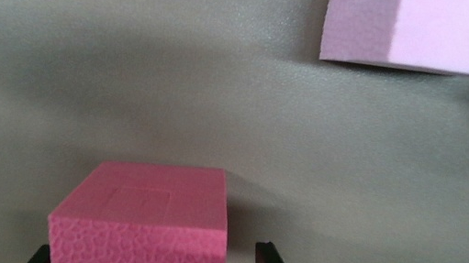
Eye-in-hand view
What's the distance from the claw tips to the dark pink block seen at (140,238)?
5.7 cm.
